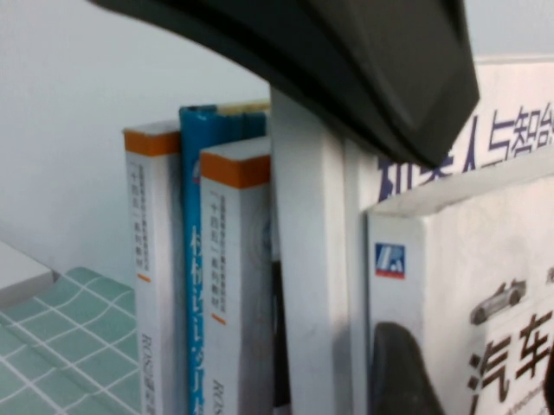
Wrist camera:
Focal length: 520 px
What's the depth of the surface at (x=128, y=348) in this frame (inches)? I'd say 21.2 in.
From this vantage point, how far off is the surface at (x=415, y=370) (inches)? Looks like 3.5 in.
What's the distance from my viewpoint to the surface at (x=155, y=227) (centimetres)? That's 18.0 cm.
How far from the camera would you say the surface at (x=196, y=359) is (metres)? Looks like 0.195 m.
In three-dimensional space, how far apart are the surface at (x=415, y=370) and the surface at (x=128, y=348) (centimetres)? Looks like 49.1 cm.
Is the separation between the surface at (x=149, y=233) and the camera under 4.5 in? nope
